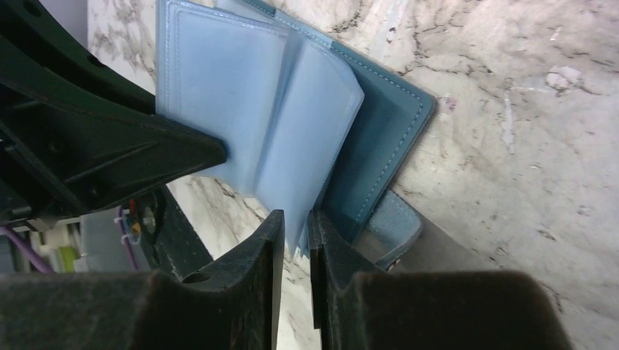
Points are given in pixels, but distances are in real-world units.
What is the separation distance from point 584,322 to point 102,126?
203mm

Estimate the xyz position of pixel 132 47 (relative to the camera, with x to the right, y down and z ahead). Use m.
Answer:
(-0.198, -0.143, 0.345)

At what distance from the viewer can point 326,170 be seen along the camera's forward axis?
5.62 inches

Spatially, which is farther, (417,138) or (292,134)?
(292,134)

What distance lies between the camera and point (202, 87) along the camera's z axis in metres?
0.164

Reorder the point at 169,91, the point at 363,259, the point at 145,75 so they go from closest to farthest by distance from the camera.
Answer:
the point at 363,259 < the point at 169,91 < the point at 145,75

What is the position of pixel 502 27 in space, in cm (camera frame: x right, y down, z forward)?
(6.0, -4.7, 9.8)

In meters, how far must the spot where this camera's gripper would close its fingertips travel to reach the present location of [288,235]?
0.021

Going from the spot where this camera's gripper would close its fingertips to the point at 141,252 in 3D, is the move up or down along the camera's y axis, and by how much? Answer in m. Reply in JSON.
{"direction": "down", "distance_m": 0.079}

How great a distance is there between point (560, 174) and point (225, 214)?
20.4 cm

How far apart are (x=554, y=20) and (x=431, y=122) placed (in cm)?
4.5

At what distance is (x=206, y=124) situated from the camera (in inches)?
6.85

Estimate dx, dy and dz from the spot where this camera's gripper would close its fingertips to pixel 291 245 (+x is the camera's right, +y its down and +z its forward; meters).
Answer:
(-0.004, 0.018, 0.019)

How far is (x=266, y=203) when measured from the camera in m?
0.181

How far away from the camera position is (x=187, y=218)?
28.9 centimetres

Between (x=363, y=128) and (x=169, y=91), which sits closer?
(x=363, y=128)

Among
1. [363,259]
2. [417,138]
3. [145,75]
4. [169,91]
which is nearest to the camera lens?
[363,259]

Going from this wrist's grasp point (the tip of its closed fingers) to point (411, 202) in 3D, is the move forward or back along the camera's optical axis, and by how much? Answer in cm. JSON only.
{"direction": "back", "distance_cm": 2.1}

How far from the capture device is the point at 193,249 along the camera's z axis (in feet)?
0.944

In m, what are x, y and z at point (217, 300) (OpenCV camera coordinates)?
(-0.013, 0.018, 0.045)

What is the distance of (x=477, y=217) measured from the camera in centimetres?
11.0

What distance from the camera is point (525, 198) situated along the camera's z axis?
99mm

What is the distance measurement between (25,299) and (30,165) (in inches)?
6.00

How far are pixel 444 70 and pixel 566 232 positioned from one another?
0.065 m

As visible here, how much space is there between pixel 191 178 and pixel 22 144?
0.457ft

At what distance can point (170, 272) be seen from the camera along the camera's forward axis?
1.083 ft

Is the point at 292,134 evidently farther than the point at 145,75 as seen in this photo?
No
